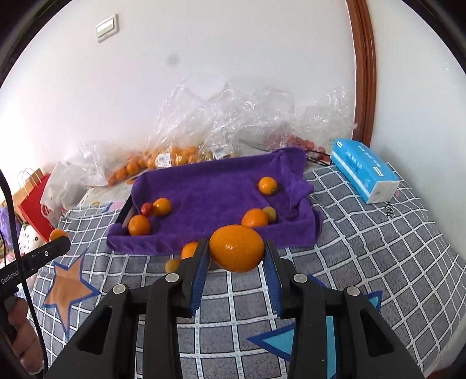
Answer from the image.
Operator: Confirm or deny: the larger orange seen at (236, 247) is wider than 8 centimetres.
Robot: no
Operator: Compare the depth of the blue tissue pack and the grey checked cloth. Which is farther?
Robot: the blue tissue pack
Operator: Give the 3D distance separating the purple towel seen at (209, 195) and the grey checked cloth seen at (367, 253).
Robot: 29.5 centimetres
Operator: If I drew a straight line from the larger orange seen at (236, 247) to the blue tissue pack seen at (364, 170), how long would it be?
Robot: 29.3 centimetres
